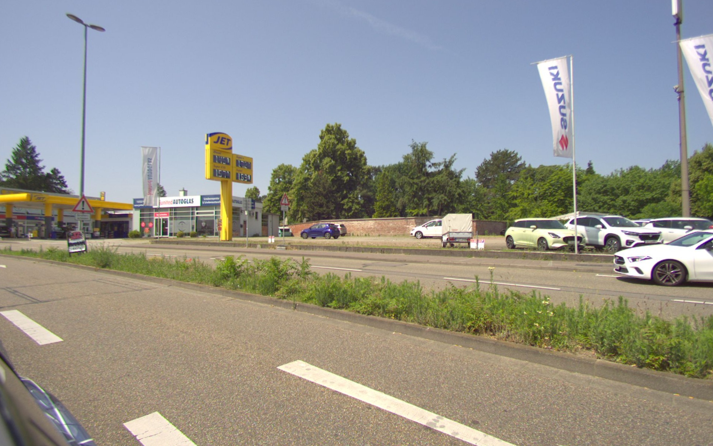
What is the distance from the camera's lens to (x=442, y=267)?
45.5 feet

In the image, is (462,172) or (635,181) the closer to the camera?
(462,172)

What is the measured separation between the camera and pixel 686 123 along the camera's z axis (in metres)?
19.6

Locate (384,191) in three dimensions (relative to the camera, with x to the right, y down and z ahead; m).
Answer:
(4.29, -4.66, 57.32)

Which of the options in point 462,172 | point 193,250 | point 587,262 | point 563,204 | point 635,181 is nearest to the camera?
point 587,262

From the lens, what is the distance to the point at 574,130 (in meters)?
15.0

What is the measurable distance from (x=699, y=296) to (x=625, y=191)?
64.7m

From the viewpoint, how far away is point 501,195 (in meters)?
72.1

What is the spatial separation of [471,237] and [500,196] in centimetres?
5862

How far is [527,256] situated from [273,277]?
11618 mm

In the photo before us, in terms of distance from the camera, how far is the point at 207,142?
27244mm

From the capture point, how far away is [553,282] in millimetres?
9845

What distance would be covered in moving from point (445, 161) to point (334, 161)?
26.1 m

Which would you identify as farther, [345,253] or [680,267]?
[345,253]

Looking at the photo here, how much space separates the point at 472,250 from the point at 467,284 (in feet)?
25.7

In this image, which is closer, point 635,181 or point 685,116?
point 685,116

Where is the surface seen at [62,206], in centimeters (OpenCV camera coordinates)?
(-3820, -215, 4808)

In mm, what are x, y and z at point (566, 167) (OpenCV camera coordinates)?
(43027, -10981, 77259)

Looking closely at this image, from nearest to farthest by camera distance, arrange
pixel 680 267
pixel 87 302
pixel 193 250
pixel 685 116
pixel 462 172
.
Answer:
pixel 87 302
pixel 680 267
pixel 685 116
pixel 193 250
pixel 462 172

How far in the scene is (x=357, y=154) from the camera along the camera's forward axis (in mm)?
64815

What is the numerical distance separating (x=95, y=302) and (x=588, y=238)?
1805 cm

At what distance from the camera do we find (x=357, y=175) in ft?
205

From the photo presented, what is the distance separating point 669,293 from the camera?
26.6 ft
